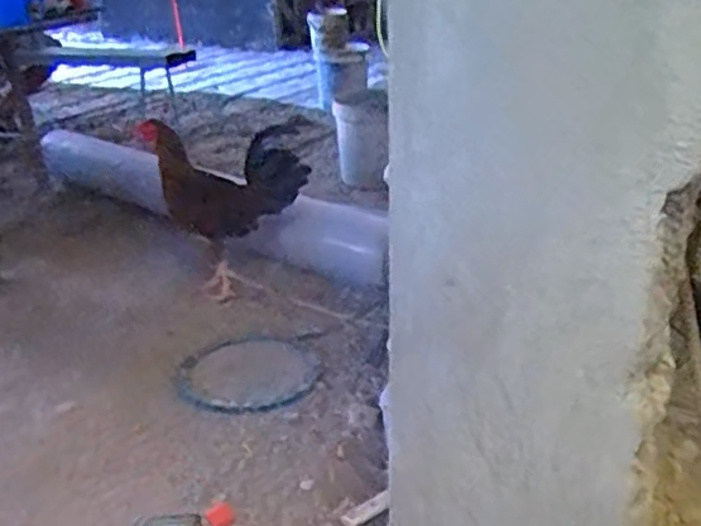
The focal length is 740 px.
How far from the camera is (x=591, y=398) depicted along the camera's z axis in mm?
655

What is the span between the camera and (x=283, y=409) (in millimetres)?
1460

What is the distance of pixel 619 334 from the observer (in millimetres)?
616

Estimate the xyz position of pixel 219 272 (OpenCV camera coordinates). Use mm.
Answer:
(-356, 26, 2014)

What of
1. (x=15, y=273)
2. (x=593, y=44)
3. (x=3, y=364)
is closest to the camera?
(x=593, y=44)

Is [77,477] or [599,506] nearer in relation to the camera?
[599,506]

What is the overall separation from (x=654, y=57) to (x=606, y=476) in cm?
37.4

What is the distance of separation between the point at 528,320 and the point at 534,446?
0.14m

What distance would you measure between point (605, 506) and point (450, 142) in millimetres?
368

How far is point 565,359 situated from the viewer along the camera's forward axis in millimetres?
648

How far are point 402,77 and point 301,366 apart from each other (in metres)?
1.10

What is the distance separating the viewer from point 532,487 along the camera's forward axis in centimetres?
72.3

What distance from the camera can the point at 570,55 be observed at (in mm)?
554

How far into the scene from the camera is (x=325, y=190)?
2982 millimetres

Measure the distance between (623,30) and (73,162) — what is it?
254.5 centimetres

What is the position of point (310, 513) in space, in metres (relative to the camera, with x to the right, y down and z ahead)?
(-0.065, 0.406, 1.203)

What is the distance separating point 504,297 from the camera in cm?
64.0

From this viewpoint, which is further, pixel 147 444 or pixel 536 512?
pixel 147 444

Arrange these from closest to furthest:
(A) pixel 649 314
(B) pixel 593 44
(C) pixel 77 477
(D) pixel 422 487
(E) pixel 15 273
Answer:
(B) pixel 593 44 → (A) pixel 649 314 → (D) pixel 422 487 → (C) pixel 77 477 → (E) pixel 15 273

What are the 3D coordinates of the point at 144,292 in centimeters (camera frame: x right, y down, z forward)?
(-56.8, 8.2, 205.0)

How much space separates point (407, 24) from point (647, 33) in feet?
0.59

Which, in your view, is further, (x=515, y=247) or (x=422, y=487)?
(x=422, y=487)

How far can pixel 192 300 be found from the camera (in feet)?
6.46
